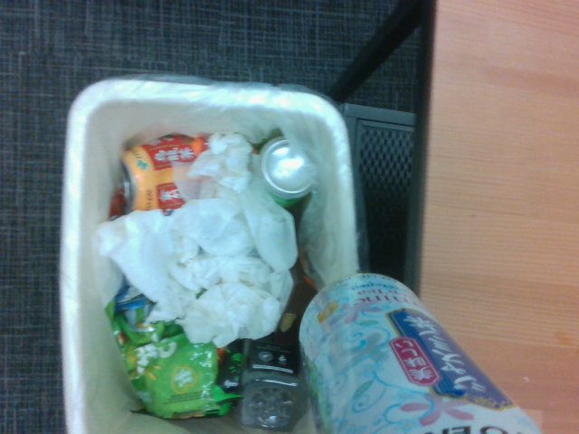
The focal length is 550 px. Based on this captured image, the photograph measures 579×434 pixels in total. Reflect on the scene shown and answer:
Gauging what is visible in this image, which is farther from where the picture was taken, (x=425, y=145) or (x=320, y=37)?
(x=320, y=37)

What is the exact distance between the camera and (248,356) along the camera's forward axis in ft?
1.575

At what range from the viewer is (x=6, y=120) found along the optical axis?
78.6 centimetres

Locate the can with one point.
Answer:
(399,361)

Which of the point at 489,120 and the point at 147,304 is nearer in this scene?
the point at 489,120

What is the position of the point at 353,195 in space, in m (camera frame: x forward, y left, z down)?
(0.446, -0.051, -0.012)

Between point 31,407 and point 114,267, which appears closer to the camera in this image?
point 114,267

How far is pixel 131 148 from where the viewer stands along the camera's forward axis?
524 mm

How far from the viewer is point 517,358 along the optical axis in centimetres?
37.2

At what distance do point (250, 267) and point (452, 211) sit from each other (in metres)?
0.201

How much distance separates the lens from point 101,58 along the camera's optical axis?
794mm

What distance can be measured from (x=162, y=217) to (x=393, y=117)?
496 millimetres

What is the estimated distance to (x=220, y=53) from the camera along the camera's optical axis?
813mm

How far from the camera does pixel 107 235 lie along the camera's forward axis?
0.465 meters

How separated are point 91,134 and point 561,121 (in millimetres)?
342

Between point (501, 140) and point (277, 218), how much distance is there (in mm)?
210

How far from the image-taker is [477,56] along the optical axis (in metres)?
0.358

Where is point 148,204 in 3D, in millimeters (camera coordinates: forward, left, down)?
(512, 132, -6)
